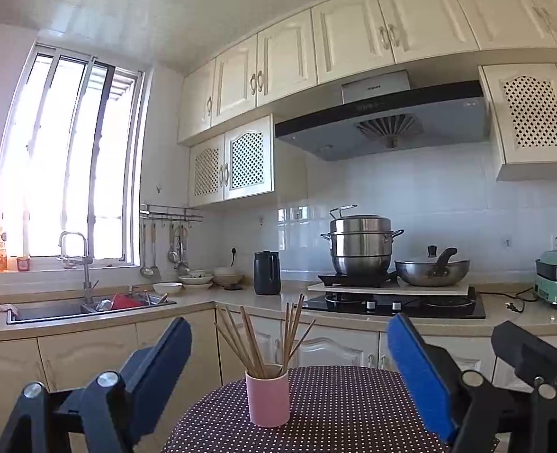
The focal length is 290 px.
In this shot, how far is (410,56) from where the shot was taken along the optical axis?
3.101ft

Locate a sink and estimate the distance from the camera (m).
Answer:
(87,306), 1.170 m

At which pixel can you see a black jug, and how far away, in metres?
(266, 273), 1.503 metres

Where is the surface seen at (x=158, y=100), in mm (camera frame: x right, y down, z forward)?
(-832, -883, 1771)

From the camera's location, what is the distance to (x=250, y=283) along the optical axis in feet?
6.417

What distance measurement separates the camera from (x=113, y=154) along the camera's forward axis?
5.299 feet

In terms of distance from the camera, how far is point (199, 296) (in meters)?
1.472

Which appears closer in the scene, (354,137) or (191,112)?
(354,137)

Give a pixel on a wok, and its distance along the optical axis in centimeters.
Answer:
(432, 270), 90.6 centimeters

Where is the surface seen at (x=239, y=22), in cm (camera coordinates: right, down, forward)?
(-24.3, -122.7, 142.7)

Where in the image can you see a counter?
(238,301)

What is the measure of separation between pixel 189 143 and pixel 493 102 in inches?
70.87

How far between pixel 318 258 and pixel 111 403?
1.666 m

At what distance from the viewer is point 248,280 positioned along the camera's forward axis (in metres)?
1.989

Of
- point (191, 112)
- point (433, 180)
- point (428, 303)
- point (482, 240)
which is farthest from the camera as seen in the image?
point (191, 112)

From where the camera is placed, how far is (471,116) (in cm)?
89.3

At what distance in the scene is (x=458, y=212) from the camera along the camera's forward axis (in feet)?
3.935

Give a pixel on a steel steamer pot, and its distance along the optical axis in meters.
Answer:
(361, 244), 1.147 meters

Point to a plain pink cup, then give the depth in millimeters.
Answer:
[268,398], 454 millimeters

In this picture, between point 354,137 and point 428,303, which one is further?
point 354,137

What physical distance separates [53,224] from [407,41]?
1.969 metres

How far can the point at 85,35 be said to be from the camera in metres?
1.223

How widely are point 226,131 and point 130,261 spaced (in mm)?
1007
